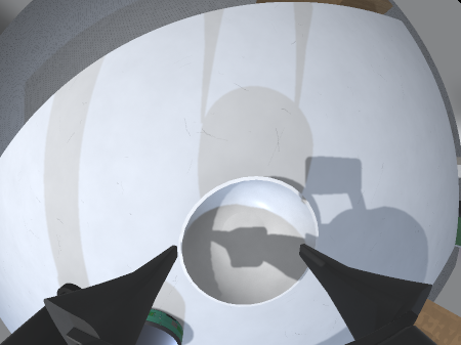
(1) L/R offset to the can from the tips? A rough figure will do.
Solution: 10 cm to the left
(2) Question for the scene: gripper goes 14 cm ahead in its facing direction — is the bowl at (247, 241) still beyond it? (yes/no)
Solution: no
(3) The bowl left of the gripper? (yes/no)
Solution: no
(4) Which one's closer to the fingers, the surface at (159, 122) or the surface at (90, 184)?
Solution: the surface at (159, 122)
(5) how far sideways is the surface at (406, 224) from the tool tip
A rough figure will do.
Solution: 35 cm to the right
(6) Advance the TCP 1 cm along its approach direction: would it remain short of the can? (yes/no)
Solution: yes
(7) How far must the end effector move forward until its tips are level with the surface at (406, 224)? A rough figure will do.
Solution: approx. 10 cm
